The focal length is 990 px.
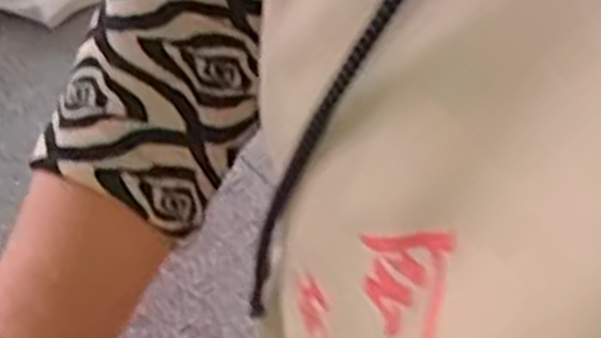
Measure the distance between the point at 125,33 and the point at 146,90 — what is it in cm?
2.6

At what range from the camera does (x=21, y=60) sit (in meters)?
1.83

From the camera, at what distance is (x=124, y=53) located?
411 mm

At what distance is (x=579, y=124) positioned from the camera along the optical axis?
0.638 ft

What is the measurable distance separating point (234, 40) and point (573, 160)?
0.24 meters

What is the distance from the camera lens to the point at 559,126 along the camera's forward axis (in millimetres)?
201

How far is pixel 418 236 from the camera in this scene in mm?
243

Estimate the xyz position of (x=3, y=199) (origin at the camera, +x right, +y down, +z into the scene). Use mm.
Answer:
(-508, 51, 1678)

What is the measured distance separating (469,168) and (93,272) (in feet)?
0.69

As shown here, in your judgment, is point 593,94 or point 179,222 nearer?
point 593,94

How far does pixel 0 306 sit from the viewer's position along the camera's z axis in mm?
388

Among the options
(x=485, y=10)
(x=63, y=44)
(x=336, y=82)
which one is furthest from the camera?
(x=63, y=44)

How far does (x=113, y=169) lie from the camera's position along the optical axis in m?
0.40

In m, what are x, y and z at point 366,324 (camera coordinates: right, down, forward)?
(0.017, 0.041, 0.268)

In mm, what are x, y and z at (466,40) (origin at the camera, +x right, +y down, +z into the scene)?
(38, -30, 229)

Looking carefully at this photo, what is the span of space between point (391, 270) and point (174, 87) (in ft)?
0.60

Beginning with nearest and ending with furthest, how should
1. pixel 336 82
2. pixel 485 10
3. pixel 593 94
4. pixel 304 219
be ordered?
1. pixel 593 94
2. pixel 485 10
3. pixel 336 82
4. pixel 304 219

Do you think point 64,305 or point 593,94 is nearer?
point 593,94

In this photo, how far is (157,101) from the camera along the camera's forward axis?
0.41 m

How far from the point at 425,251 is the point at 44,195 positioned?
0.21 metres

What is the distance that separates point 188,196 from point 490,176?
0.704 ft

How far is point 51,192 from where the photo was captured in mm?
405

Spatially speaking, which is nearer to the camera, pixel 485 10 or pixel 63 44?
pixel 485 10
